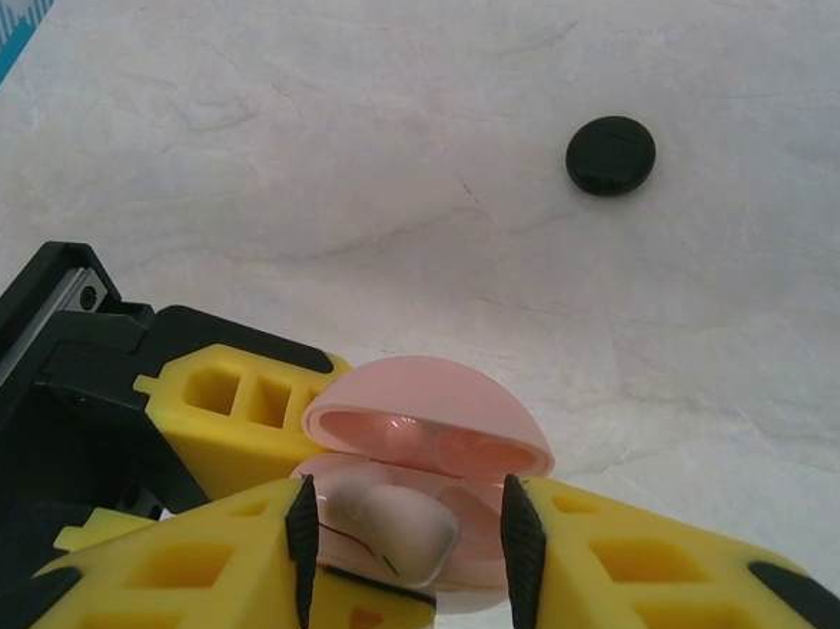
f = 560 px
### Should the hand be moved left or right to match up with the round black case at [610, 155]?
Right

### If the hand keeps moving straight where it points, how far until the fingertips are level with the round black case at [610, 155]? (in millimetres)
256 millimetres

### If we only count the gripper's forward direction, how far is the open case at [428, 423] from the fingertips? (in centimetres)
1.4 centimetres

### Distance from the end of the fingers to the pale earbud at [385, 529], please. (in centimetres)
1.1 centimetres

